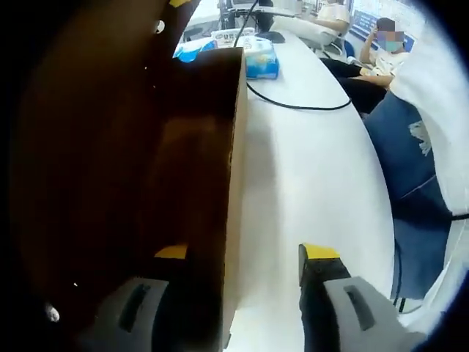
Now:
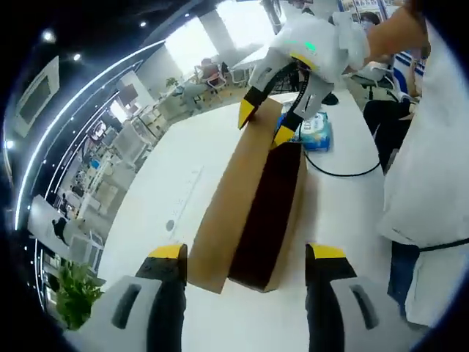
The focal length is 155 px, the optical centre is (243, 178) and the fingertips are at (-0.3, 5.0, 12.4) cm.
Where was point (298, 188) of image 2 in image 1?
[240, 122]
